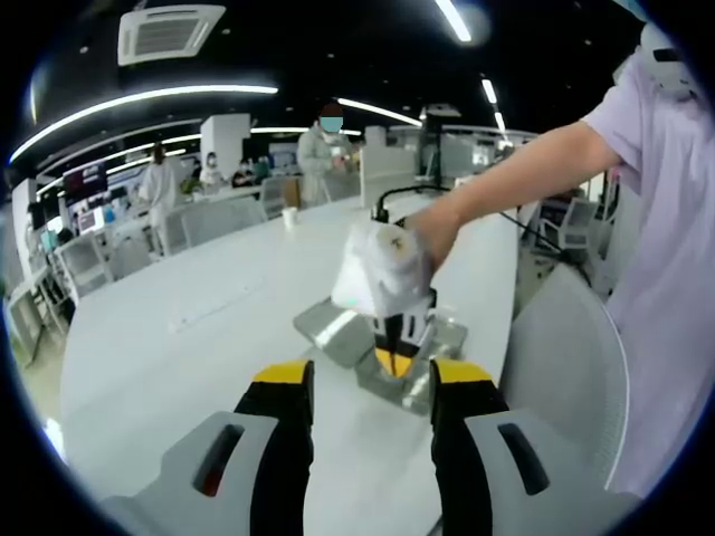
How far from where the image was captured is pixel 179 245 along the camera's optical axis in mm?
1277

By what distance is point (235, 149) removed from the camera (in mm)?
3932

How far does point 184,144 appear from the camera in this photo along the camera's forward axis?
375.0cm

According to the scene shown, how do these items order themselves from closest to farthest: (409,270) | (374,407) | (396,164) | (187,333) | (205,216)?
(409,270)
(374,407)
(187,333)
(205,216)
(396,164)

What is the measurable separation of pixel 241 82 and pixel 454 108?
425.4 cm

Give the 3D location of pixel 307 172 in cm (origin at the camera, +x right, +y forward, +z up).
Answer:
(-44.0, 166.3, 66.6)

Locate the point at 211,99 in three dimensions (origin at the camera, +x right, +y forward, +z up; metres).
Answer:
(-3.026, 3.089, 3.154)

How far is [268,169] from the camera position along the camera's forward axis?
3.49 meters

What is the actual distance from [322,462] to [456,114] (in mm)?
5571

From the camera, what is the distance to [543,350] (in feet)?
0.91

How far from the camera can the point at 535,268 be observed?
6.738ft

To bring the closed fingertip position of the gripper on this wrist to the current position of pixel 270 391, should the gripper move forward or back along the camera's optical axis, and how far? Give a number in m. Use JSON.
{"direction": "back", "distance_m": 0.051}

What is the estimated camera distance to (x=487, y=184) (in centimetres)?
20.6

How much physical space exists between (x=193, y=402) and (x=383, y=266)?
36.5cm

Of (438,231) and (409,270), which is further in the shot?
(438,231)

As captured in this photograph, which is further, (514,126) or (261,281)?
(514,126)

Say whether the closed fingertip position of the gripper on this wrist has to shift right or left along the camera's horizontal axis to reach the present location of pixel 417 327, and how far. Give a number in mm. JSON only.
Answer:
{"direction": "right", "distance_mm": 54}

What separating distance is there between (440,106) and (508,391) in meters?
5.34

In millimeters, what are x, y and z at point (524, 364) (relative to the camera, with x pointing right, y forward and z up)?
(260, 301, -170)

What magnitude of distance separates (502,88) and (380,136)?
3.00m

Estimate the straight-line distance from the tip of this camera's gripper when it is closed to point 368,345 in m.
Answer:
0.23

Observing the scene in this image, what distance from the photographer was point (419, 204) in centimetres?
148.0

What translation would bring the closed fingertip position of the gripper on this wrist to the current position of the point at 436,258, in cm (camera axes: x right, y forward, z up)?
(6.8, 9.3, 5.3)

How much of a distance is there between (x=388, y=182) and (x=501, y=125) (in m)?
4.66

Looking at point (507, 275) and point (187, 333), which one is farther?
point (507, 275)

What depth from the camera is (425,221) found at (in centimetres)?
21.6

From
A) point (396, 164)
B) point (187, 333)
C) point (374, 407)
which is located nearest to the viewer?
point (374, 407)
